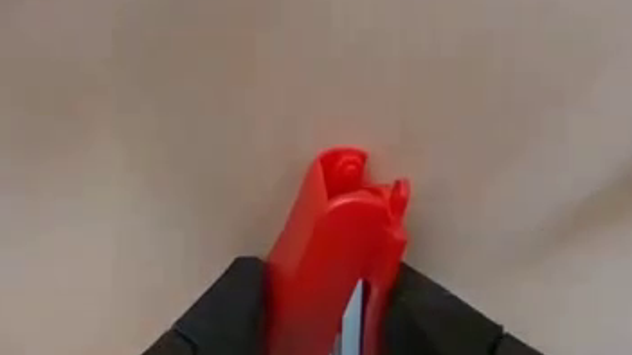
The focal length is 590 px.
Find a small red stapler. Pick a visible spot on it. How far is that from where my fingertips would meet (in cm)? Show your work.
Where the fingertips would meet: at (314, 287), depth ≈ 11.0 cm
Small red stapler: at (335, 294), depth ≈ 9.1 cm
Ahead = object depth − fingertip depth = 9.1 − 11.0 = -1.9 cm
Right of the fingertips ≈ 0.2 cm
Down from the fingertips ≈ -0.2 cm
Straight-line distance = √(ahead² + right² + down²) = √((-1.9)² + 0.2² + (-0.2)²) = 1.9 cm
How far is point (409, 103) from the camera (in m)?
0.11
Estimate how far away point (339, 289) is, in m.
0.09
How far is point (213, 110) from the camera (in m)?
0.11
